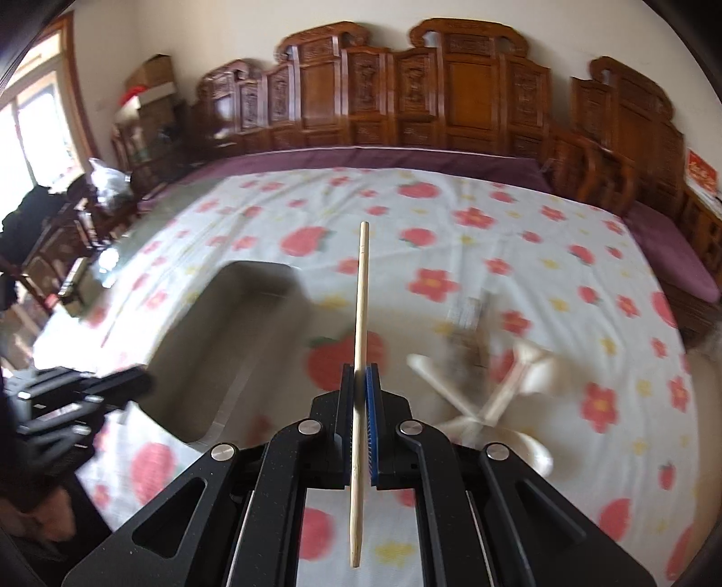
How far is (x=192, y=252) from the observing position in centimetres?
45.7

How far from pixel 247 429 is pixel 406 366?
15.9cm

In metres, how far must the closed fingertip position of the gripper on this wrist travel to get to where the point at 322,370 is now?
0.14

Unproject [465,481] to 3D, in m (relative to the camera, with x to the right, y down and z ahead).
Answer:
(0.030, 0.050, 0.063)

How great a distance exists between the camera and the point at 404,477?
0.07 metres

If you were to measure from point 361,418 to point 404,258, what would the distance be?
0.28 meters

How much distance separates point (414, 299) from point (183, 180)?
1.63 metres

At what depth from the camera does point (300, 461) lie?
2.59 inches

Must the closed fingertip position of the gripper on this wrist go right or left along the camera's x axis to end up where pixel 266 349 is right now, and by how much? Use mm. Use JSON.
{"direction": "left", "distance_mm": 83}

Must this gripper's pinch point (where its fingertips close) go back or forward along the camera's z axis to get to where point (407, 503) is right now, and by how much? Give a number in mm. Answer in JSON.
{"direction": "forward", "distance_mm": 43}

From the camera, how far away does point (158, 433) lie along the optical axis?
8.74 inches

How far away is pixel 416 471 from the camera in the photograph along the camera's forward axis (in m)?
0.07

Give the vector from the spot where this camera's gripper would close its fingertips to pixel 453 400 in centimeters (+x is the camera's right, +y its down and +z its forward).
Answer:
(7.7, 4.2, 8.2)

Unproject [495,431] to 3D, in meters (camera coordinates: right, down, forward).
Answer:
(0.109, 0.101, 0.188)

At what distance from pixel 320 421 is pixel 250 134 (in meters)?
1.71

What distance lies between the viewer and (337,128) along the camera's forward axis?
1.14 metres

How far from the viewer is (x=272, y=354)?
0.24 metres

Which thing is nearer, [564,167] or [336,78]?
[564,167]

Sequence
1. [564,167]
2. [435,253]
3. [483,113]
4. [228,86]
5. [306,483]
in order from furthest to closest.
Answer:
[228,86] → [483,113] → [564,167] → [435,253] → [306,483]

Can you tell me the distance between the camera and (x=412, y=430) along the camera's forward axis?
0.08 metres

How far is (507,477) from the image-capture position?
0.178 feet

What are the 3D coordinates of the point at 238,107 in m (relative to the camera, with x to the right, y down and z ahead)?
(-0.721, -1.169, 1.227)

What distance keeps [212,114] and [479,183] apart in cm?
173.6

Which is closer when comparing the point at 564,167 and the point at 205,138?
the point at 564,167

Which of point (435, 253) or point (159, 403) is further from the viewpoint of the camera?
point (435, 253)

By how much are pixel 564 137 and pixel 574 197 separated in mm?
243

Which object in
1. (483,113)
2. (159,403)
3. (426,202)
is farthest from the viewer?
(483,113)
